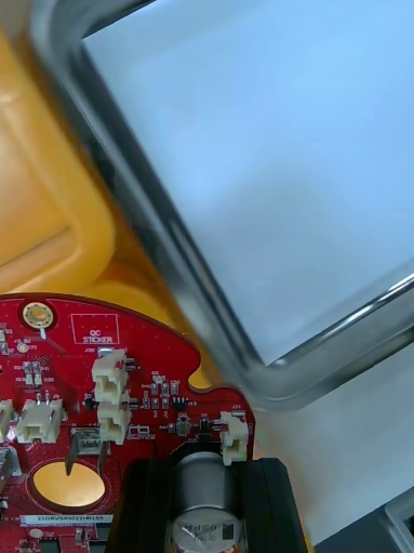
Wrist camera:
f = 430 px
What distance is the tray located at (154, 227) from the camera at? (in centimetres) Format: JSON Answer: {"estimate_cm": 22.5}
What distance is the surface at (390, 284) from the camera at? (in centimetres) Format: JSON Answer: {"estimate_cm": 28.2}
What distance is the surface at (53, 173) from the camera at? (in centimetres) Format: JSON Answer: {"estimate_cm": 16.3}
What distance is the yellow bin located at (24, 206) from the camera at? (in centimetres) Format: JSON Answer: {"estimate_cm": 22.6}
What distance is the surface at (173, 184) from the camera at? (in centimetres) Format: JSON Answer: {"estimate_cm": 23.6}
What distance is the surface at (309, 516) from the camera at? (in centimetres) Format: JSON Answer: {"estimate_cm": 32.5}
